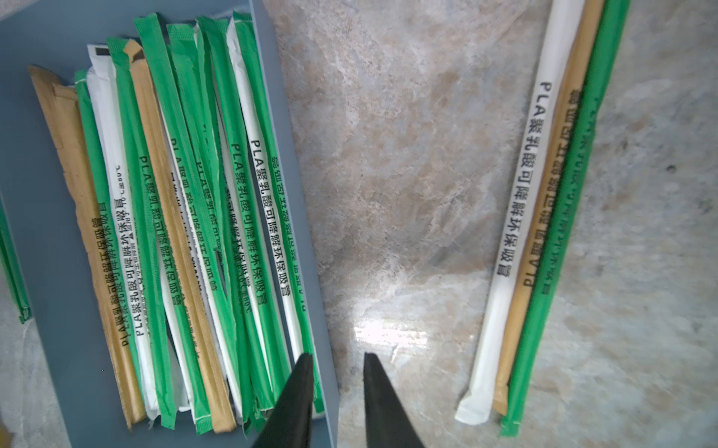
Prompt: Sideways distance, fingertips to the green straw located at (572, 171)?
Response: Roughly 10.6cm right for the green straw located at (572, 171).

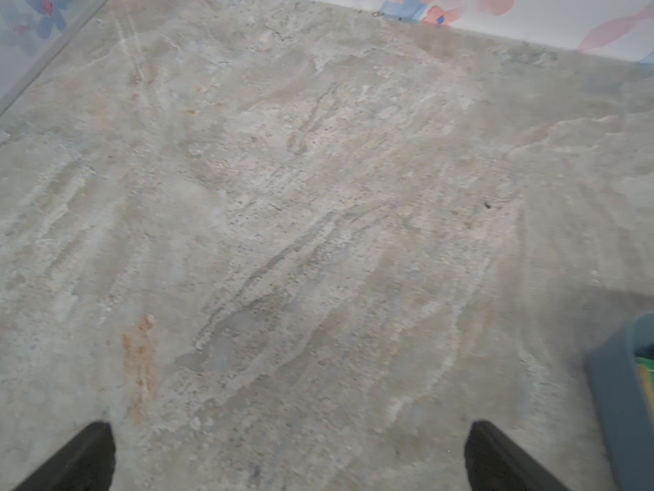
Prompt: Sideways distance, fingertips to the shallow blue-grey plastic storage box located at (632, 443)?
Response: Roughly 17.1cm right for the shallow blue-grey plastic storage box located at (632, 443).

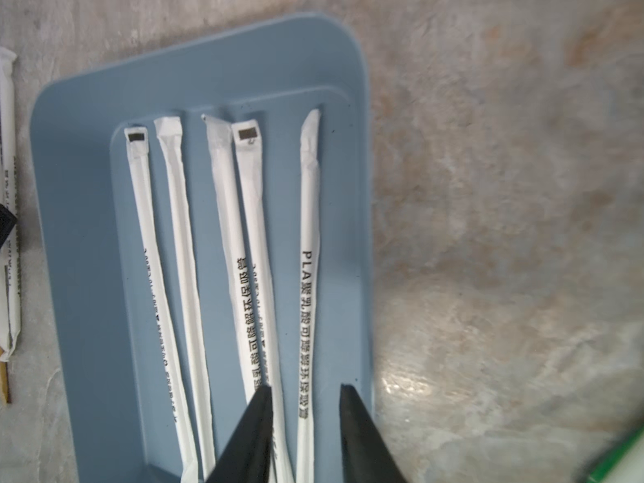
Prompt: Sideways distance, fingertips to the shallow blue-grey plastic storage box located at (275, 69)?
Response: Roughly 2.1cm left for the shallow blue-grey plastic storage box located at (275, 69).

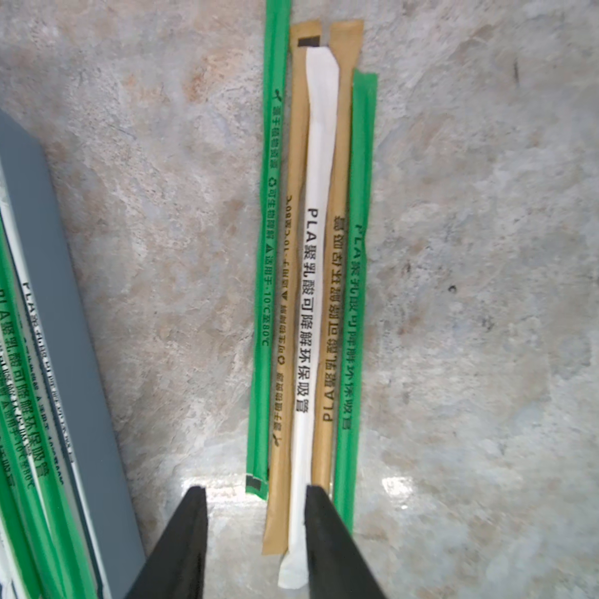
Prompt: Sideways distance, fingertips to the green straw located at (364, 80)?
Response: Roughly 4.3cm right for the green straw located at (364, 80).

